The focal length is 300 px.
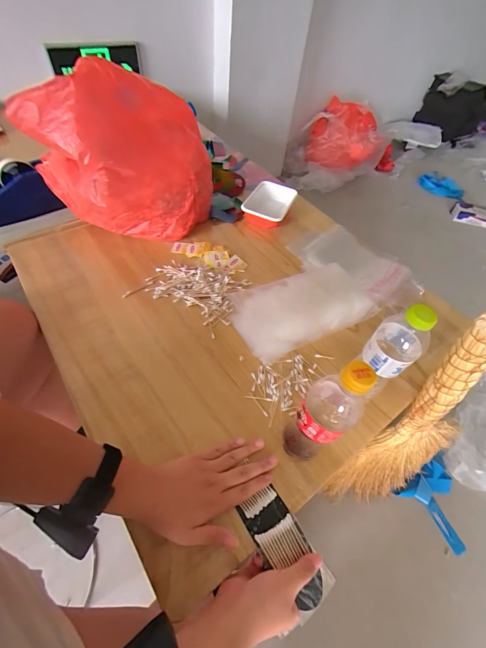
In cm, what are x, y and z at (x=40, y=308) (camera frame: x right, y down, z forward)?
(-39.6, -3.1, 57.9)

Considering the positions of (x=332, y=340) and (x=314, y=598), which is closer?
(x=314, y=598)

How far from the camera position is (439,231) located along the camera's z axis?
166.6 cm

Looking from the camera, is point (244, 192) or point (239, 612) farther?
point (244, 192)

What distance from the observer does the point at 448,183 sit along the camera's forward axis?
1.973 meters

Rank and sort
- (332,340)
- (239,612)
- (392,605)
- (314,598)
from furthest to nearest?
(392,605) → (332,340) → (314,598) → (239,612)

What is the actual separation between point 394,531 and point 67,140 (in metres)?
1.205

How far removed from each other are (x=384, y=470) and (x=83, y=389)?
0.804 m

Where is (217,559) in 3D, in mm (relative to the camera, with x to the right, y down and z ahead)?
(-32, 302, 380)

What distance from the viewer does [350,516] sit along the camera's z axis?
85.7 cm

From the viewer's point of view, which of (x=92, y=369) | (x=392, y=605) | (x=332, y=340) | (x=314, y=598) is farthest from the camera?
(x=392, y=605)

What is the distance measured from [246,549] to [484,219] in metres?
2.122

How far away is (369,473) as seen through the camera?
2.720 ft

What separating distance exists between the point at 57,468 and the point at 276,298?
435 mm

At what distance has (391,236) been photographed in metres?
1.572

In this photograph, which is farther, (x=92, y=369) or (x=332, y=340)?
(x=332, y=340)

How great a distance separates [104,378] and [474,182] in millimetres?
2552

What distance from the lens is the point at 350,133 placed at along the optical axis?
1647mm

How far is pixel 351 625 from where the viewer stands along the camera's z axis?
73.4cm

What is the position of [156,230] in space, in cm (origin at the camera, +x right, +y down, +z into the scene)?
(-20.5, -22.3, 70.3)

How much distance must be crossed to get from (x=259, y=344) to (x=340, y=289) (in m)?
0.192

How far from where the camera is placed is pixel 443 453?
3.164 feet

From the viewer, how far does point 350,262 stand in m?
0.701
